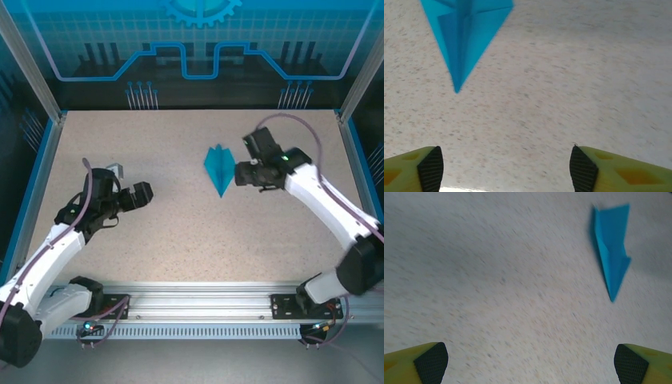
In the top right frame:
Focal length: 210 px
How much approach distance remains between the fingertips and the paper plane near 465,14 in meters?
Approx. 0.211 metres.
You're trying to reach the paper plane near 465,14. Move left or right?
Confirmed: left.
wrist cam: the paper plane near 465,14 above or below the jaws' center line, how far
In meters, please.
Jog 0.029 metres up.
